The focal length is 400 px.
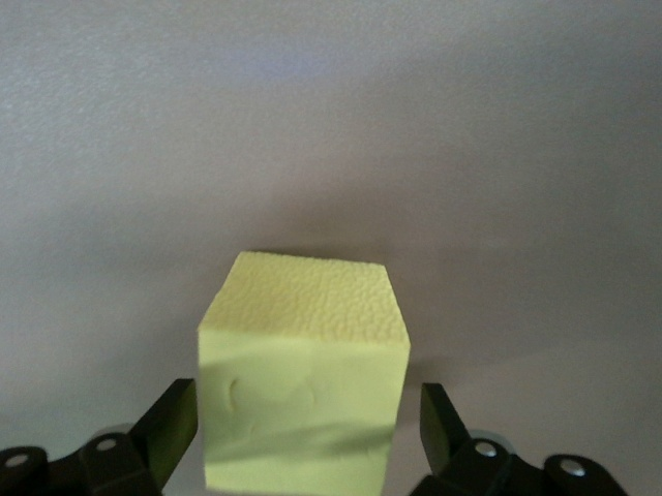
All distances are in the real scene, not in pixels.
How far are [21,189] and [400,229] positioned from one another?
0.145m

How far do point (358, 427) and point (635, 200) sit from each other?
13.7cm

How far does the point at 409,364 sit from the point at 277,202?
0.094 m

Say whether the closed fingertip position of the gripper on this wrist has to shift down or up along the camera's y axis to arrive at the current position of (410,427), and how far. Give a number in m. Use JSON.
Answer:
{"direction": "down", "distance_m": 0.024}

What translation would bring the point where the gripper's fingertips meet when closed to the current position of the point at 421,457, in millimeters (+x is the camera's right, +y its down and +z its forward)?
(55, 43, 40)

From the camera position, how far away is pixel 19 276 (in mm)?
163

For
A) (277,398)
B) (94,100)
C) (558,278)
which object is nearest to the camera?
(277,398)

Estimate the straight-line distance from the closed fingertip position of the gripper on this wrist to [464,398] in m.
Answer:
0.078

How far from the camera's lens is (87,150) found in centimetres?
14.4

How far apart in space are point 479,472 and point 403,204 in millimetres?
93

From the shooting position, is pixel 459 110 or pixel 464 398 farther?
pixel 464 398

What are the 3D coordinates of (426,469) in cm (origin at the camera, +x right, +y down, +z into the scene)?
(4.8, 11.3, 20.7)

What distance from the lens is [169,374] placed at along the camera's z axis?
0.183 meters

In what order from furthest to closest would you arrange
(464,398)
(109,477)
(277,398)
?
(464,398)
(277,398)
(109,477)

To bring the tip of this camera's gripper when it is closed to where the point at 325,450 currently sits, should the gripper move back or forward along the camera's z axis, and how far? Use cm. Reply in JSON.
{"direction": "back", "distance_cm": 4.1}

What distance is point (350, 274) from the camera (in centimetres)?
15.2

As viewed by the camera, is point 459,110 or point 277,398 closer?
point 277,398

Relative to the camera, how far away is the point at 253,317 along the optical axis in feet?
0.384

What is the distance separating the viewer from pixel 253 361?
112 millimetres

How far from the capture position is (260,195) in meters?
0.152

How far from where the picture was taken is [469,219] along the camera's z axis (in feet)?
0.514

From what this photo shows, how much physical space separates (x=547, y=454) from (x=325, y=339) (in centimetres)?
16.8

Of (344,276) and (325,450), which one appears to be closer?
(325,450)

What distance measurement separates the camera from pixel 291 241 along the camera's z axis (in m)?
0.159

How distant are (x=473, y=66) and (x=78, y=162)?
0.475 feet

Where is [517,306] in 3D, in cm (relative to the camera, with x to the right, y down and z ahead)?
(7.9, 2.3, 17.2)

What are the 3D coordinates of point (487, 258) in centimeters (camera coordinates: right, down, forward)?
(6.3, 0.3, 16.3)
